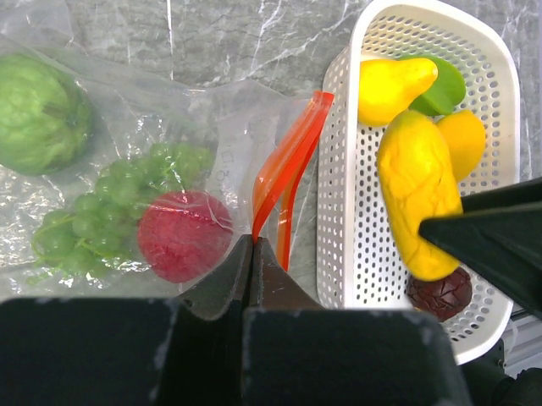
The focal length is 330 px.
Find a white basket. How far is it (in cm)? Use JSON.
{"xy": [362, 272], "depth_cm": 38.3}
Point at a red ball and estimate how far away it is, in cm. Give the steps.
Location: (185, 233)
Opposite edges: (185, 191), (185, 281)
Apparent size = 281 − 191 = 90 px
True size ≈ 7.6 cm
Distance = focal length × true size ÷ apparent size = 330 × 7.6 ÷ 90 = 27.9 cm
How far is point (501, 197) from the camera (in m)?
0.224
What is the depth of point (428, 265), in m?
0.229
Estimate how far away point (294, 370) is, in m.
0.029
